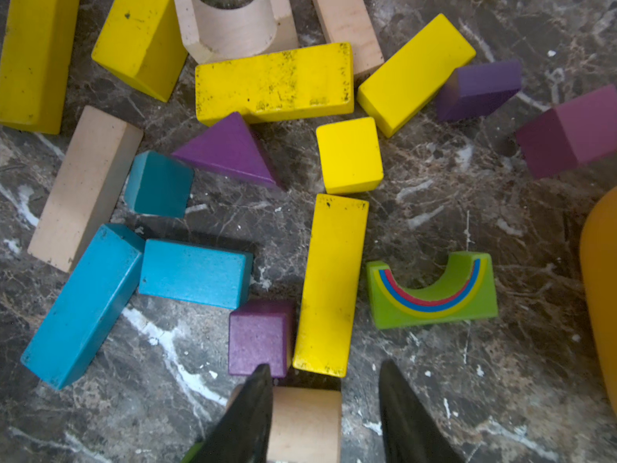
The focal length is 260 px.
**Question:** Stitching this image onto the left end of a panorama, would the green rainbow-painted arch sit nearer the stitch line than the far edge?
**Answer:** Yes.

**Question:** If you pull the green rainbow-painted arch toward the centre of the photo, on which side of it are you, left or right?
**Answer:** Left.

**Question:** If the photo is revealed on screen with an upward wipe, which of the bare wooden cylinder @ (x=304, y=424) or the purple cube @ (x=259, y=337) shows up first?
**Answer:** The bare wooden cylinder.

